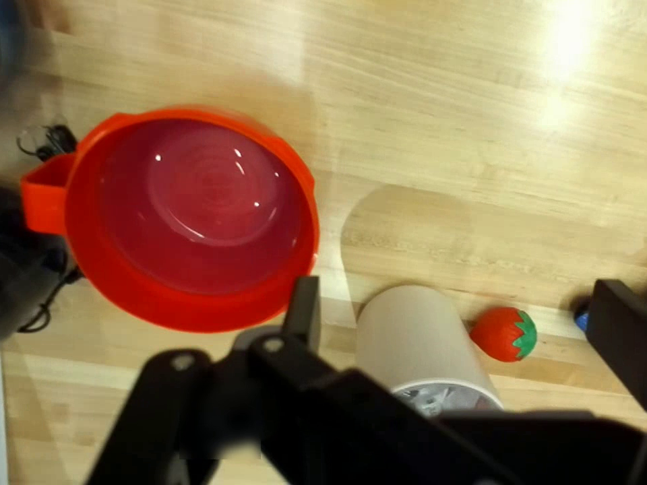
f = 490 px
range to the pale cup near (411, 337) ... 31.9 centimetres
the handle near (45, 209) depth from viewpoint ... 28.2 centimetres
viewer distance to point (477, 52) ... 30.4 centimetres
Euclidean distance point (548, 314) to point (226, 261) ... 26.3 centimetres
